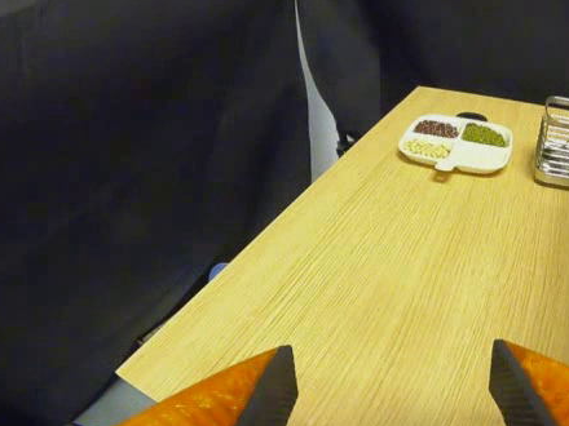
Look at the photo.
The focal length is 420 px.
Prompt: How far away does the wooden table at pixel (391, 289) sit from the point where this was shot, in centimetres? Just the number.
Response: 37.1

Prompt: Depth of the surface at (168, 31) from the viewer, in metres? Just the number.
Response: 0.651

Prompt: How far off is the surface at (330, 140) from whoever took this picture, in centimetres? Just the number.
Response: 115.8

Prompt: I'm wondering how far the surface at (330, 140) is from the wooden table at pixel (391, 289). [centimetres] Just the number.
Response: 84.9

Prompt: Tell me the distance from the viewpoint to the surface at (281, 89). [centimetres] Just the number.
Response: 96.7

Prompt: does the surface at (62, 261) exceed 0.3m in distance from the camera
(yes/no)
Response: Yes.

